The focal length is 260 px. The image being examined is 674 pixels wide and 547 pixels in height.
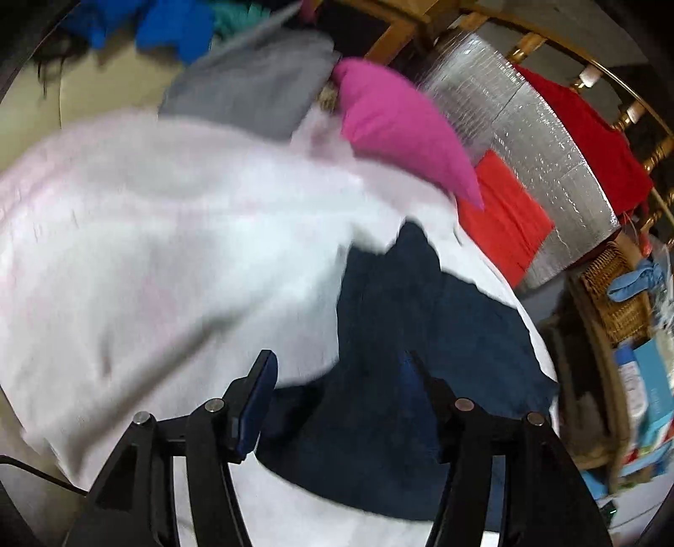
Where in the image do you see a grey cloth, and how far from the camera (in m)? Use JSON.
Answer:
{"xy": [252, 92], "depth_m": 0.326}

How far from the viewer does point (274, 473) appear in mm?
134

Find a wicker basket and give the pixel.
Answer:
[623, 319]

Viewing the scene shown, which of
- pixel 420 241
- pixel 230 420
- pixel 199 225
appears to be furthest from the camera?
pixel 420 241

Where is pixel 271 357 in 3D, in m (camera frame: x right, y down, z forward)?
(-0.026, 0.029, 0.103)

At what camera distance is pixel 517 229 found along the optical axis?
730 mm

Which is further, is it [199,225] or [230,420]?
[199,225]

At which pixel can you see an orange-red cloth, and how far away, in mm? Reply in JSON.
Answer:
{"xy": [505, 219], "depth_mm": 724}

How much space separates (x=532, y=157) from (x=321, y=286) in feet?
3.28

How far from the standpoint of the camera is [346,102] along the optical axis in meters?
0.42

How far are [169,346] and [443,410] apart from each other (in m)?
0.17

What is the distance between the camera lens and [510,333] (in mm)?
285

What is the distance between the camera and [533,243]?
28.95 inches

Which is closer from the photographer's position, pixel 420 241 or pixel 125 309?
pixel 125 309

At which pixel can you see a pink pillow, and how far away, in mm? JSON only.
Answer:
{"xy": [400, 126], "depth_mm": 353}

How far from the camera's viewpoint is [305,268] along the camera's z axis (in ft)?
0.80

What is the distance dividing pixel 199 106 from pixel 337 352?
1.350ft

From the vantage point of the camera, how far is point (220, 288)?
0.618ft

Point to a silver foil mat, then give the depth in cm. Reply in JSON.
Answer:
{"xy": [526, 139], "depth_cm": 63.7}

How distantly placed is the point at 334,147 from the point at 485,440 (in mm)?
526

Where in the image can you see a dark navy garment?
[375,351]

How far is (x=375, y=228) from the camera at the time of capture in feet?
1.22

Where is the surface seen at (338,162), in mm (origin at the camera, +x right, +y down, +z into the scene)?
(6, -244, 458)
